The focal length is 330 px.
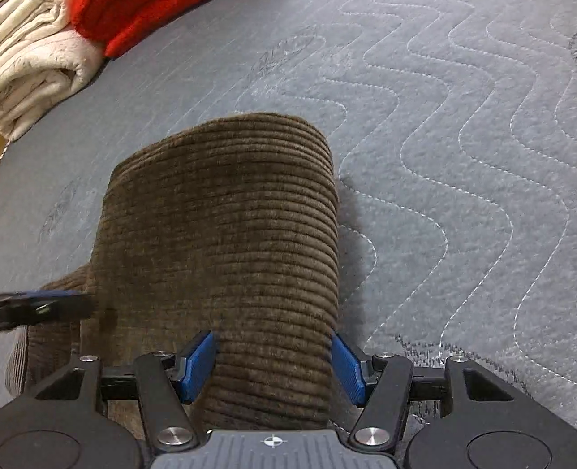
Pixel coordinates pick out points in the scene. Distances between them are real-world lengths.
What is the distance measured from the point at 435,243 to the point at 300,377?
13.9cm

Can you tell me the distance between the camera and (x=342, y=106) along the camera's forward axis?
311 mm

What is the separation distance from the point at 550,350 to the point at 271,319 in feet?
0.576

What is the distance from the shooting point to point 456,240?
0.212 m

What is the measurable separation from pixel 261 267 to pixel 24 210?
0.703 metres

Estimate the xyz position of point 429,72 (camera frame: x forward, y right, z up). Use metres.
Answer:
(0.290, 0.141, 0.164)

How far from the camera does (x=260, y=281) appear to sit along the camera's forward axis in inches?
5.99

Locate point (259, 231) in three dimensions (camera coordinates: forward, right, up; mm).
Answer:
(161, -14, 2)

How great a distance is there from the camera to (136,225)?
0.183 metres

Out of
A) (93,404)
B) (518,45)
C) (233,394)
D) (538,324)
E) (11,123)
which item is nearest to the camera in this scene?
(93,404)

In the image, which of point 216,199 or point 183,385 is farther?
point 216,199

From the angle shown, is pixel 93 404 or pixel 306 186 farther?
pixel 306 186

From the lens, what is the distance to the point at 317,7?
0.432 meters

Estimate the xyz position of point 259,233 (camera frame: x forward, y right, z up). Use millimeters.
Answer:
(161, -14, 0)

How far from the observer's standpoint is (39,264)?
435mm

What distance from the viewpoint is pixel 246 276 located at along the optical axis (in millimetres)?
155

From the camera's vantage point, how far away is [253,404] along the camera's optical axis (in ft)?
0.432

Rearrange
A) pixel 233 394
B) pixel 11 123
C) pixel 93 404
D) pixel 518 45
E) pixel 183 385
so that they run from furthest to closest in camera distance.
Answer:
pixel 11 123
pixel 518 45
pixel 233 394
pixel 183 385
pixel 93 404

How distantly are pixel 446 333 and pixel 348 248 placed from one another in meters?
0.092

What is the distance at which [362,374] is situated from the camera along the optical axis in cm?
9.5

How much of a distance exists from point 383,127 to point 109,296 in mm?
253

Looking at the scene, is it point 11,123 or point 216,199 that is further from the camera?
point 11,123

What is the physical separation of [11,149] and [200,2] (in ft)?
2.895
